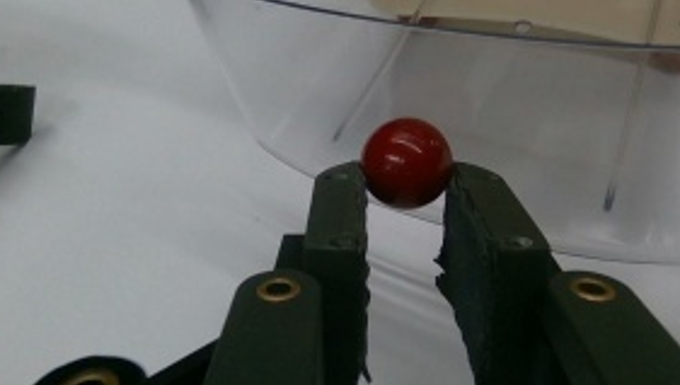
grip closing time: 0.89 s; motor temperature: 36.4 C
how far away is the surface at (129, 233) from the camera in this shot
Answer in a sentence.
The camera is 18.4 centimeters from the surface at (129, 233).
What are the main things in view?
Gripper fingers, red ball, clear plastic object, white surface
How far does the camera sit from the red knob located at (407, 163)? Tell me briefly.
9.2 centimeters, roughly.
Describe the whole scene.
A dark two-fingered gripper holds a shiny red ball between its fingertips. Behind it is a clear, curved plastic object on a white surface. Part of a dark object shows at the left edge.
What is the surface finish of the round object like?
Smooth and glossy
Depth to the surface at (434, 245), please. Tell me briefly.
Looks like 15.4 centimeters.
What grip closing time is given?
The grip closing time is 0.89 s.
